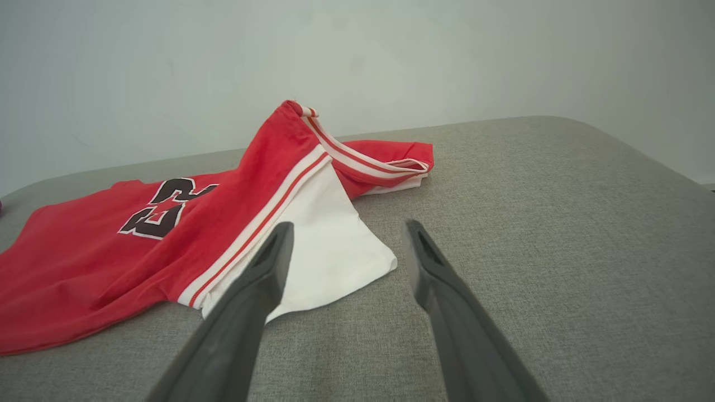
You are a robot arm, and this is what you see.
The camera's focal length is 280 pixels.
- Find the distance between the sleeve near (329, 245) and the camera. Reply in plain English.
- From the lens, the sleeve near (329, 245) is about 8.4 inches away.
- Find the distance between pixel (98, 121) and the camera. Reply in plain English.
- From the lens, pixel (98, 121) is about 22.9 inches away.
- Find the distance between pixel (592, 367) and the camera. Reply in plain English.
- From the lens, pixel (592, 367) is about 5.4 inches away.
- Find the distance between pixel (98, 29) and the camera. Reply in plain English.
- From the lens, pixel (98, 29) is about 19.1 inches away.
